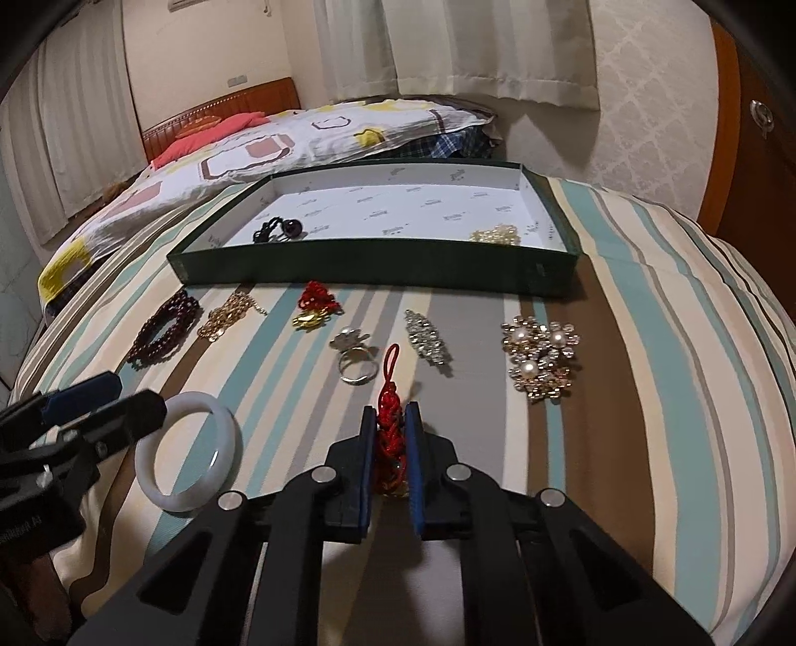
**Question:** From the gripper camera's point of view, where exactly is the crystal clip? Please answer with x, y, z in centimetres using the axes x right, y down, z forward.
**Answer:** 2.0, -0.1, 15.8

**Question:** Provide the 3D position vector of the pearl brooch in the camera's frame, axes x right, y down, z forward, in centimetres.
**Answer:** 7.4, 0.7, 13.7

